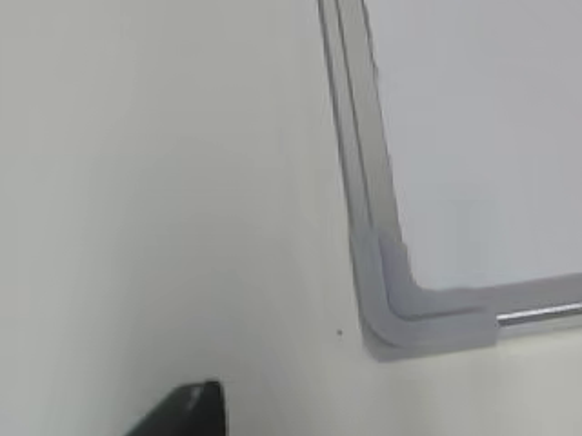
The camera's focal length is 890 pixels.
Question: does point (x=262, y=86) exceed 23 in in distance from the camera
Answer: nope

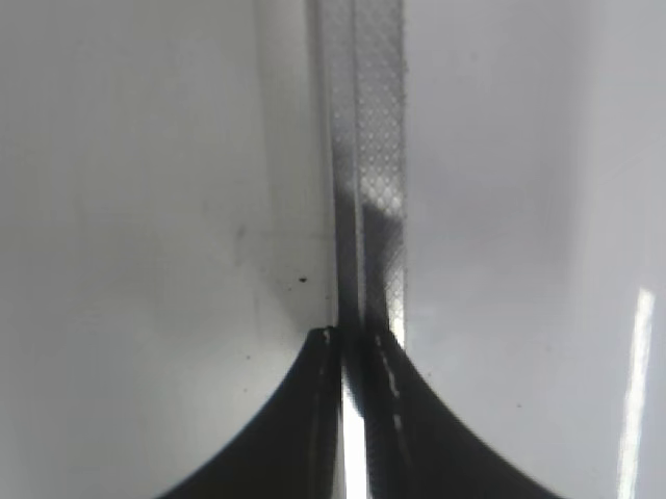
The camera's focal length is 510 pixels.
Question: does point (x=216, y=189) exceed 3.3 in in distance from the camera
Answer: yep

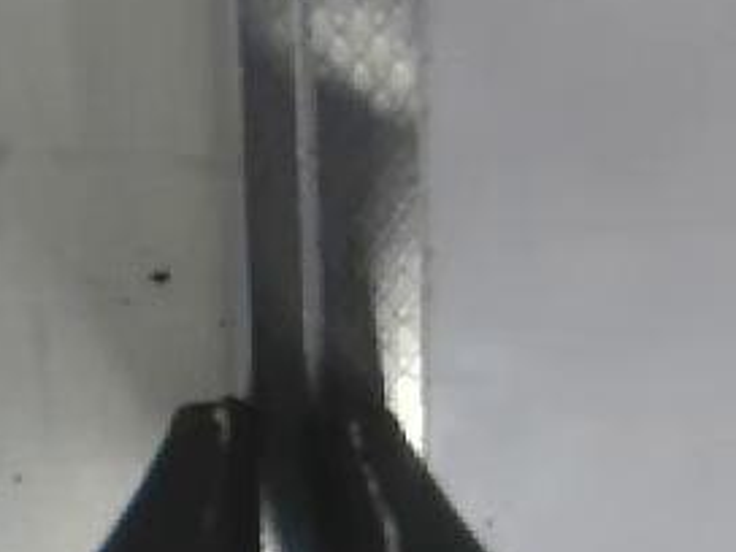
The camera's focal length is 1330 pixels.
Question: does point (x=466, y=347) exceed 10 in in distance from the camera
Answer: nope

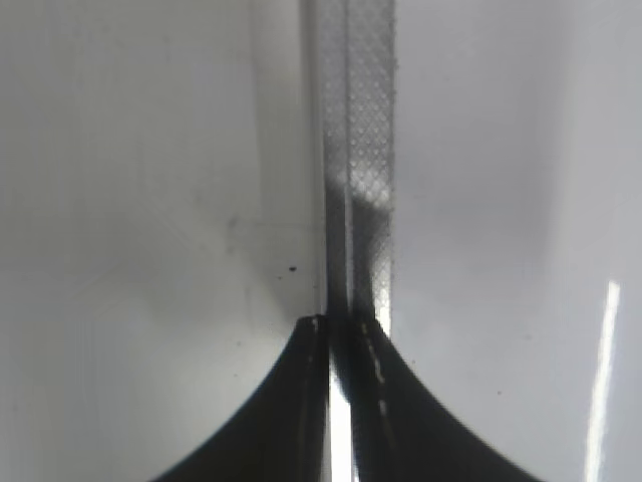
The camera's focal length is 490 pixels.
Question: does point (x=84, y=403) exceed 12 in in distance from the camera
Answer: nope

